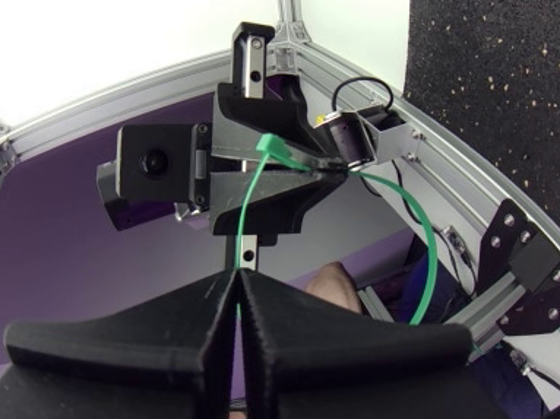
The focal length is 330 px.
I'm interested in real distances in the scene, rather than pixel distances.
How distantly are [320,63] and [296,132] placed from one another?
1.555 feet

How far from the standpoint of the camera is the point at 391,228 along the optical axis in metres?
1.58

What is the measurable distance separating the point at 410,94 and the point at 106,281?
149.7 cm

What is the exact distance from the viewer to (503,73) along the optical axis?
0.28 metres

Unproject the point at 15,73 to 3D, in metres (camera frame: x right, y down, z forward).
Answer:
(-0.549, -0.281, 0.489)

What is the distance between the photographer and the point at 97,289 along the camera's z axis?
54.59 inches

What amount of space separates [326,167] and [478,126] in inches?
11.97

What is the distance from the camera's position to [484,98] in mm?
319

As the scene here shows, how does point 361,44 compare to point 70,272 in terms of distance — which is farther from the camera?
point 70,272

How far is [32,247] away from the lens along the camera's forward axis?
4.573ft

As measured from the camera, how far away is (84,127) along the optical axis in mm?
612

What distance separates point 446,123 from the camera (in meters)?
0.40

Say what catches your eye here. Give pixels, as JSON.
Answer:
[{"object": "tie", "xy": [268, 148]}]

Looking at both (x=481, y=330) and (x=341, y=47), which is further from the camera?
(x=341, y=47)

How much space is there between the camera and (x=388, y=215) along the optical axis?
1.61 meters

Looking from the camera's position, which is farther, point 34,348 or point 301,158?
point 301,158

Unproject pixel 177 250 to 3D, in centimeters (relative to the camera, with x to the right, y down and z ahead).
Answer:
(-48.4, 20.0, 152.8)

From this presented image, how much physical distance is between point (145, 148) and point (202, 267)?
4.530ft
